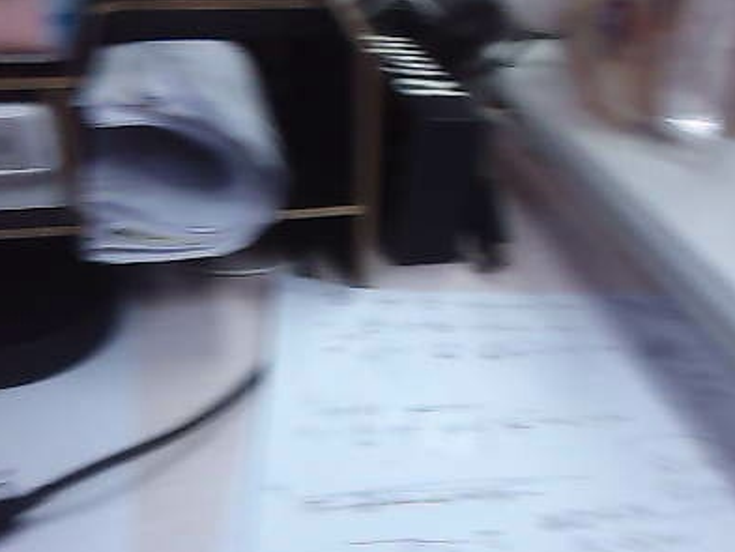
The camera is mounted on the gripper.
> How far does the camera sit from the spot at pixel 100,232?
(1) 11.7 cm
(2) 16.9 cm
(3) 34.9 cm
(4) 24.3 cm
(3) 34.9 cm
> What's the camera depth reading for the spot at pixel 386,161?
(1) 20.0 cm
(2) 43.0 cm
(2) 43.0 cm
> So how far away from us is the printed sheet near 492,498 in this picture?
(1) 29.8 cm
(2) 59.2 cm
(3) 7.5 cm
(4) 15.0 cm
(1) 29.8 cm
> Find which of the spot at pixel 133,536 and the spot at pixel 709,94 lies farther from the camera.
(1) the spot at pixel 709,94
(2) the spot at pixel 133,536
(1) the spot at pixel 709,94
